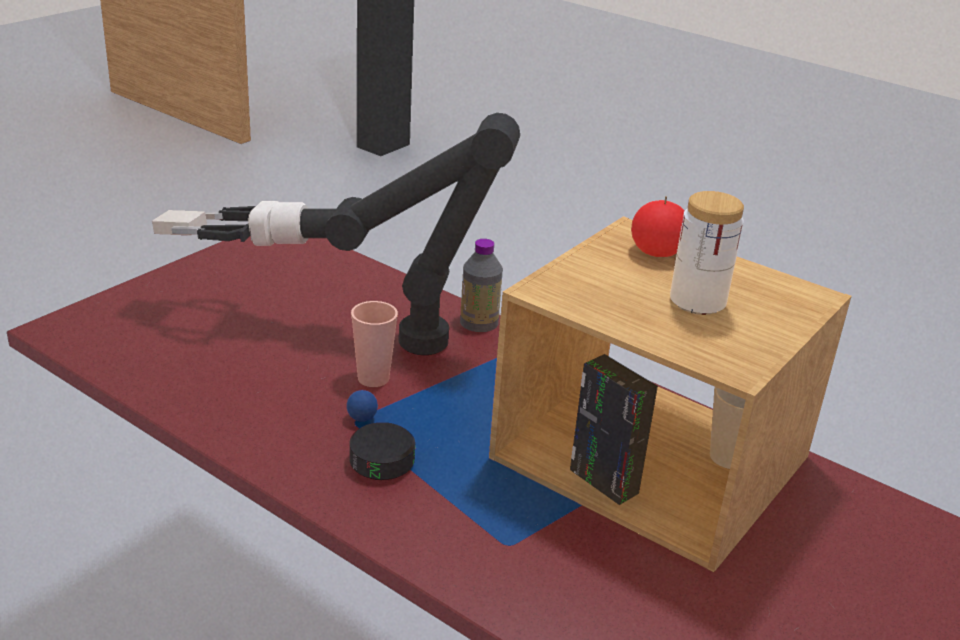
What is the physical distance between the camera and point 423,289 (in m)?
1.593

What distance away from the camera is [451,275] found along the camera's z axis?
11.452 feet

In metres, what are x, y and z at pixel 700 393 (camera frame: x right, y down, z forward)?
(0.607, 0.202, 2.996)

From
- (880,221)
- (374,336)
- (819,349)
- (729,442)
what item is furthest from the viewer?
(880,221)

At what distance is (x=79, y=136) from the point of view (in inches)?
168.62

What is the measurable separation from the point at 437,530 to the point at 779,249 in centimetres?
276.2

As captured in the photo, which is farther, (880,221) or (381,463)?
(880,221)

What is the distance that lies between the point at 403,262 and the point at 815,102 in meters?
2.620

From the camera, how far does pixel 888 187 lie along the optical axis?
14.253 feet

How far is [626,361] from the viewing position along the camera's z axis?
122.60 inches

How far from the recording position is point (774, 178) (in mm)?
4352

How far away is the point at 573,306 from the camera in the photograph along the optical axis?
1.294 metres

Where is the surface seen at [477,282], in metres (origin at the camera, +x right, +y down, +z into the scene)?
(-0.004, -0.058, 1.672)

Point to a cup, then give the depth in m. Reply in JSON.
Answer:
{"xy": [374, 341], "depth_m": 1.520}

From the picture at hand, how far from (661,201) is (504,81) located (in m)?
3.904

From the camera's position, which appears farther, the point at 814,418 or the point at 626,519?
the point at 814,418

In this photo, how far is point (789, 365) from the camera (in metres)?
1.228

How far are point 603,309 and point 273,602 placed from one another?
1255mm
